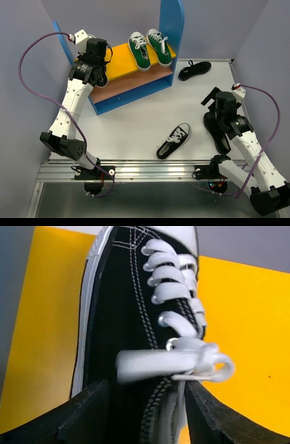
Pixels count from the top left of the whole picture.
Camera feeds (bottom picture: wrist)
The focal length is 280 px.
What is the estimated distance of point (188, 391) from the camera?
13.2 centimetres

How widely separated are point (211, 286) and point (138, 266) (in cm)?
10.8

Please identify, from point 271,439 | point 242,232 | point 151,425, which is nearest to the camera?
point 271,439

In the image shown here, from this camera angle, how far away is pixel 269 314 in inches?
10.71

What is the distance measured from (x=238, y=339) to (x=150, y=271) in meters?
0.120

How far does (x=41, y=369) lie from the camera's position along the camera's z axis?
0.216 m

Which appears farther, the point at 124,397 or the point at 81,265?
the point at 81,265

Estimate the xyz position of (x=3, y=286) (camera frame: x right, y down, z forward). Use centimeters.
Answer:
(-9.6, -3.3, 19.8)

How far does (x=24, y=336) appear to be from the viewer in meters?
0.222

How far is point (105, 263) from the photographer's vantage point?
0.181 metres

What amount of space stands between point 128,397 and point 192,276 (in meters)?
0.098

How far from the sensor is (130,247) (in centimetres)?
18.8

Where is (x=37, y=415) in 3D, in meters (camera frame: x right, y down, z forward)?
(-0.079, 0.059, 0.206)

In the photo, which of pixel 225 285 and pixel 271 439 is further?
pixel 225 285

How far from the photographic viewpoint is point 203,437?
90 mm

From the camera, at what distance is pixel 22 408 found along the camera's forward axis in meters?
0.206

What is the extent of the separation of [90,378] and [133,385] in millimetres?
26
